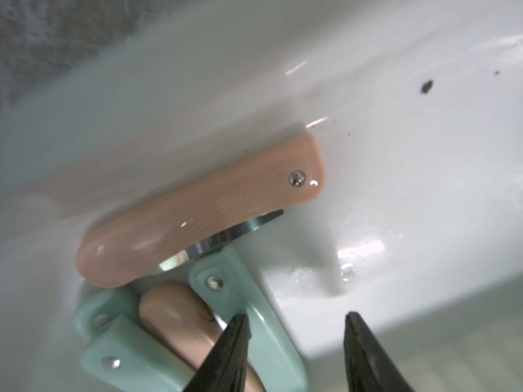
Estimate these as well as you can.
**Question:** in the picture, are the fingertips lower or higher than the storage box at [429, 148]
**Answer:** Lower.

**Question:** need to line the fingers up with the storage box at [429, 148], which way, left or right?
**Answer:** Right.

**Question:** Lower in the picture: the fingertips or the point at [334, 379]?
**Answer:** The point at [334, 379].

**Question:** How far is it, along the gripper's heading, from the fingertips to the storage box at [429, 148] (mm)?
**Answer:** Around 23 millimeters.

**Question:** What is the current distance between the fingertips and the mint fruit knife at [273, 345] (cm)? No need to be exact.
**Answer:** Around 2 centimeters.

